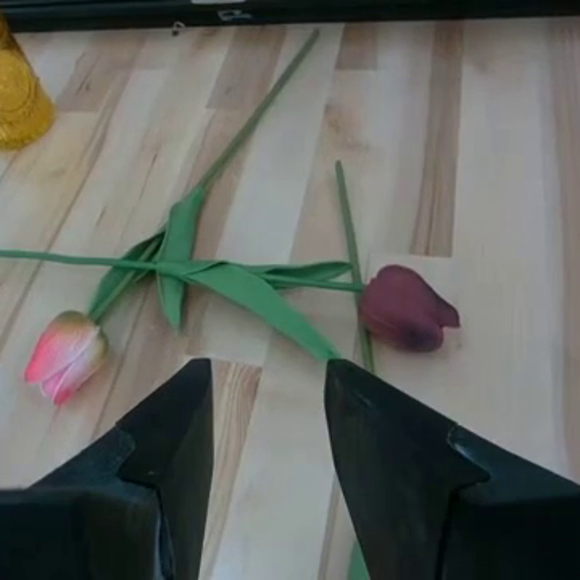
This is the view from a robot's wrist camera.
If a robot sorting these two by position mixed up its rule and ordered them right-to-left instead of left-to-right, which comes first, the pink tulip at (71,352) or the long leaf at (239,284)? the long leaf
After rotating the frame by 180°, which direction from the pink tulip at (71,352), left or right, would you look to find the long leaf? left
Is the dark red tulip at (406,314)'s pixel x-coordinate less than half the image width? no
